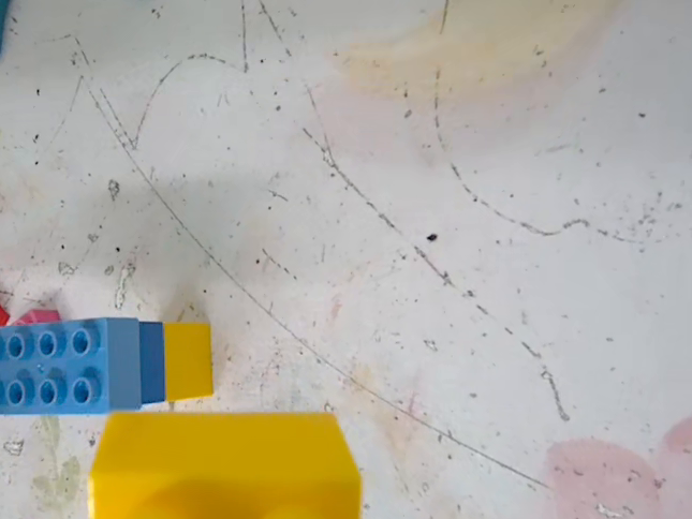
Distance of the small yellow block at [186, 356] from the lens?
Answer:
31.3 cm
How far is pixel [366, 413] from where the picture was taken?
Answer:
30.7 cm
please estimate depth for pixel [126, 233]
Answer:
35.8 cm
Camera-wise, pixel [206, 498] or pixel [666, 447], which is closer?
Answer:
pixel [206, 498]
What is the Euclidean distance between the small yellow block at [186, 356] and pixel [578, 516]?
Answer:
16.1 cm
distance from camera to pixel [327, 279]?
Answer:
31.8 cm
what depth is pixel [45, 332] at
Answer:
24.7 cm
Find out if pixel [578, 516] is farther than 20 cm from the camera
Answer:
yep
